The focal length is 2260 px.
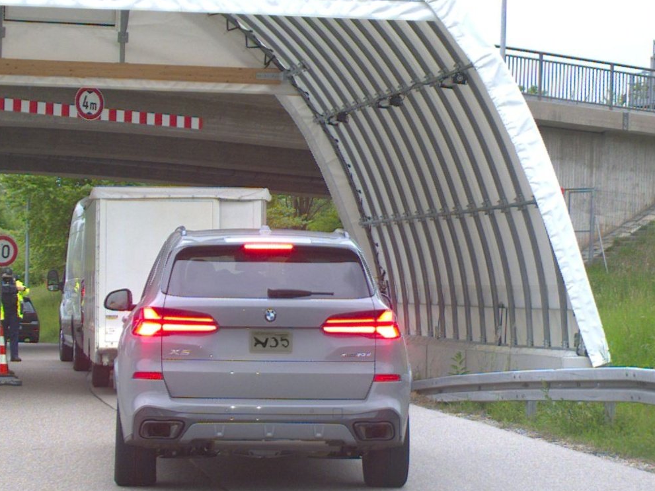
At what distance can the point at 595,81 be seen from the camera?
5538cm

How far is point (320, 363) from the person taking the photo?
14.3 m

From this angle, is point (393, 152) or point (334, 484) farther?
point (393, 152)

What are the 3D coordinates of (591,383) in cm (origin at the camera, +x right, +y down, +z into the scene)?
(250, 130, 2142)

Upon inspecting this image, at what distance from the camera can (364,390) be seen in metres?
14.5

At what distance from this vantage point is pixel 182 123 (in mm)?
49778

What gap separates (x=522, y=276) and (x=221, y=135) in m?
22.9

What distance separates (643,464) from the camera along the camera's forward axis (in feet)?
59.0

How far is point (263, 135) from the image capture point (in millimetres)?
51608

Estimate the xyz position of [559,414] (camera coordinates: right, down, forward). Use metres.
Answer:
(2.37, 1.71, 23.09)

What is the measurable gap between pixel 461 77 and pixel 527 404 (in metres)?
6.16

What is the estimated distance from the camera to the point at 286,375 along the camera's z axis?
1434 cm

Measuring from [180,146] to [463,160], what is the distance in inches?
1037

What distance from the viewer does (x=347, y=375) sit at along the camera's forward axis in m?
14.4

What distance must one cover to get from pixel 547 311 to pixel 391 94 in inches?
209

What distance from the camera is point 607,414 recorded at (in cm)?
2126

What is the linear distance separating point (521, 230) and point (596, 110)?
2653 cm

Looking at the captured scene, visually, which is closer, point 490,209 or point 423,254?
point 490,209

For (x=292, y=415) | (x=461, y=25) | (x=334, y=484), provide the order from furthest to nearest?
1. (x=461, y=25)
2. (x=334, y=484)
3. (x=292, y=415)

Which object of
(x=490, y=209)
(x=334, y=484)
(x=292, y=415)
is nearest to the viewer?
(x=292, y=415)

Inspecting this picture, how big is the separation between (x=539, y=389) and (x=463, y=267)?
9378mm

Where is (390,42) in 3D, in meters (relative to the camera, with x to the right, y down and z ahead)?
(0.84, -2.69, 30.22)

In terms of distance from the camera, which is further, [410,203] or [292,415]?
[410,203]
